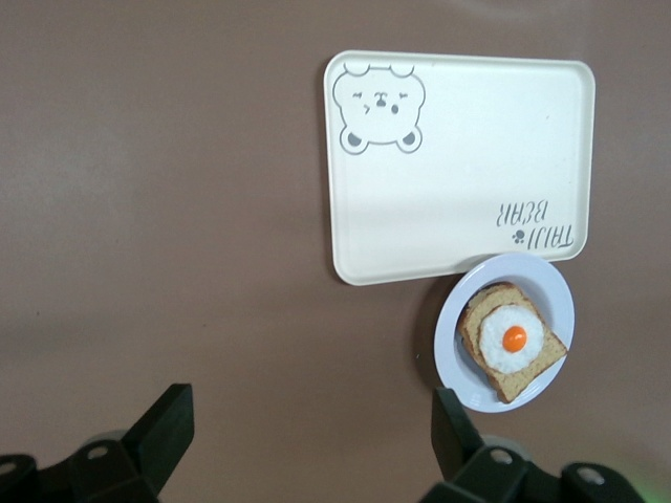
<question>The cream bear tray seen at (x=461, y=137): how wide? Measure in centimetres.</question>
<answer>roughly 27 cm</answer>
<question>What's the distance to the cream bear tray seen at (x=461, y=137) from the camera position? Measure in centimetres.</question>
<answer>roughly 51 cm</answer>
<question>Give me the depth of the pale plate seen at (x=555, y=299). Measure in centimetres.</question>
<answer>roughly 56 cm</answer>
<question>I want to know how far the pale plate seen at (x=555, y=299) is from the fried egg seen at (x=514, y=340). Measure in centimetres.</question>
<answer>roughly 9 cm</answer>
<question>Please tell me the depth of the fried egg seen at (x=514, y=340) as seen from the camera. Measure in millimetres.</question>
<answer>roughly 523 mm</answer>
